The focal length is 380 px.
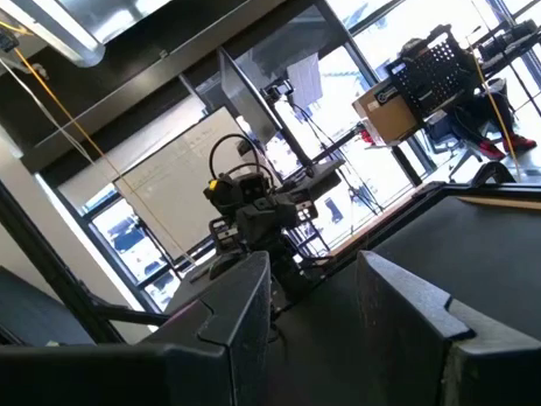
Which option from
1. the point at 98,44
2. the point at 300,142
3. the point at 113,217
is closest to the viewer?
the point at 300,142

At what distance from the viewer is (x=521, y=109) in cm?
299.0

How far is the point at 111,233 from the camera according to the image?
366.5cm

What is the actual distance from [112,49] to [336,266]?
354.2cm

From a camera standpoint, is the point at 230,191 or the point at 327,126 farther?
the point at 327,126

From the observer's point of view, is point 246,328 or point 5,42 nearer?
point 246,328

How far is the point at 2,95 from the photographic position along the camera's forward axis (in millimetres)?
3493

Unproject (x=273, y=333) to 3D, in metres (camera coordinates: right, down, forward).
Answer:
(0.007, 0.243, 0.704)

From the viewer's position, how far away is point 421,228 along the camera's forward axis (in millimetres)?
698

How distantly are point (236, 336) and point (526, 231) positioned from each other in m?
0.539

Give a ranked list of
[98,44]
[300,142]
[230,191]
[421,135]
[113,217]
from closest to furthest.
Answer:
1. [230,191]
2. [300,142]
3. [98,44]
4. [421,135]
5. [113,217]

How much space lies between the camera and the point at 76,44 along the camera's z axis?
111.79 inches

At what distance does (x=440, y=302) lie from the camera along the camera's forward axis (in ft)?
0.234

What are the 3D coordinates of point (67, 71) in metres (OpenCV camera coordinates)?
(-1.869, -1.208, 3.508)

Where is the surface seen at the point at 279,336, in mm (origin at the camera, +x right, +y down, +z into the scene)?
(17, 237, 669)

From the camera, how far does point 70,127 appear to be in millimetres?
3531

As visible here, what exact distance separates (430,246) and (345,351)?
0.233 meters

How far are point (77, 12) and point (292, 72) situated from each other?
5.757ft

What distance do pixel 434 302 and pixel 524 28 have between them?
334.4 centimetres

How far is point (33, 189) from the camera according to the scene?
3391mm

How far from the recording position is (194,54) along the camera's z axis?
356.6 cm

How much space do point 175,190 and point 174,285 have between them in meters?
1.049

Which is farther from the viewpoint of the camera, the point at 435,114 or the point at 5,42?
the point at 5,42
